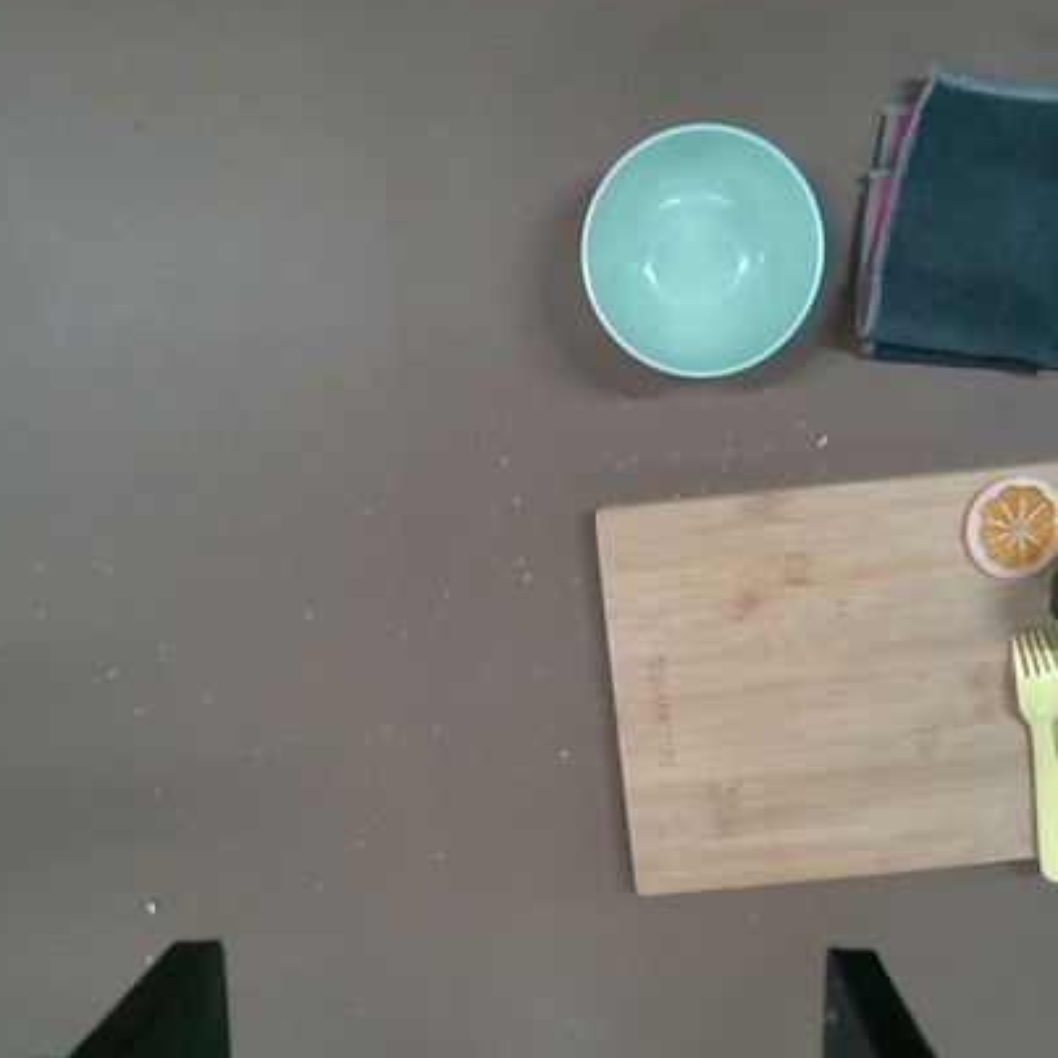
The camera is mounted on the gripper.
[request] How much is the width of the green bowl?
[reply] It measures about 12.1 cm.
